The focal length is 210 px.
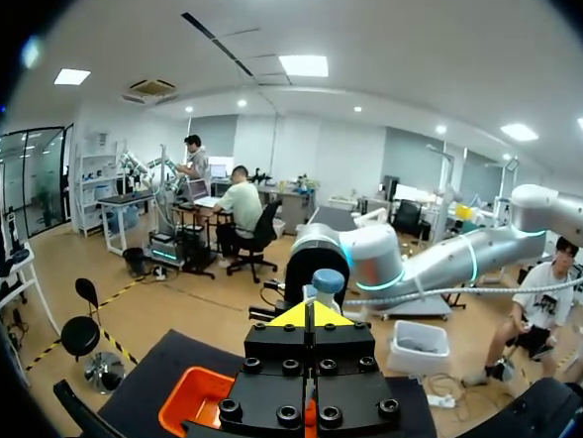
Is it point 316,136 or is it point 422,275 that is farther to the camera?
point 316,136

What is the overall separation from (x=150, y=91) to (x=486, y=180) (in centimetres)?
816.1

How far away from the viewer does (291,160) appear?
4816 mm

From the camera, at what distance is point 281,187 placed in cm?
363.2

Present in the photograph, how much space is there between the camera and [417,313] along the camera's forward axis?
152.9 cm

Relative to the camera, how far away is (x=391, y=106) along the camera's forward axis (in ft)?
9.655

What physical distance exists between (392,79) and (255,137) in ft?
11.716

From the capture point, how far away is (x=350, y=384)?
0.059 m

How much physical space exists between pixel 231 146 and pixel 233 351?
4.958 m

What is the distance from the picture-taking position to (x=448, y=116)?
101.71 inches

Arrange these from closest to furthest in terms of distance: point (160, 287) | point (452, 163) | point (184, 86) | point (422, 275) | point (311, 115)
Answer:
point (422, 275) → point (452, 163) → point (160, 287) → point (184, 86) → point (311, 115)

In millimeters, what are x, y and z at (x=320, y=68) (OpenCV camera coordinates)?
(331, -1963, 2217)

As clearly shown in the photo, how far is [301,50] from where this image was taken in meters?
1.857

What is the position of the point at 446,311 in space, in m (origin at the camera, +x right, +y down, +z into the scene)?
(1.515, 0.914, 1.504)

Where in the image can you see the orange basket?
(194,398)

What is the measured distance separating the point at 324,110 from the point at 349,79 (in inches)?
60.62

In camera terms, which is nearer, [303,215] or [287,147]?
[303,215]

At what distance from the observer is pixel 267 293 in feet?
6.508
